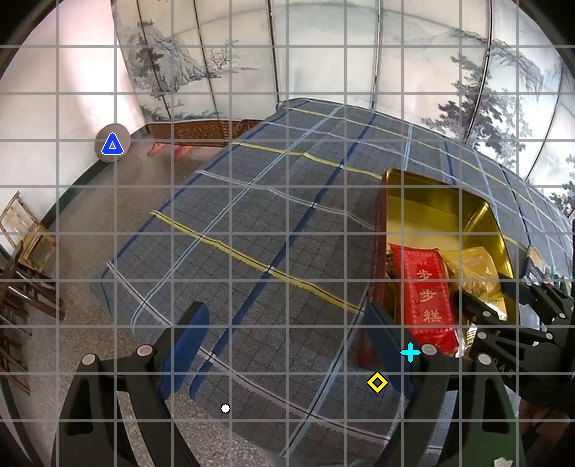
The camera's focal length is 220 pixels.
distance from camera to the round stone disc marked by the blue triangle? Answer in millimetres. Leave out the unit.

1722

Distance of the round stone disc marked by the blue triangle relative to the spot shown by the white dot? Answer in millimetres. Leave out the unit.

2787

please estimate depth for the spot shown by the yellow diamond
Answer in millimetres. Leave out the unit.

154

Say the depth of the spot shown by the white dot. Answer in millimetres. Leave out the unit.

147

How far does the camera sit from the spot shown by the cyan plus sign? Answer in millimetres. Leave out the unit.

66

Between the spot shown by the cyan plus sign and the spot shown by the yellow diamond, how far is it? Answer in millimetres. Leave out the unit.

124

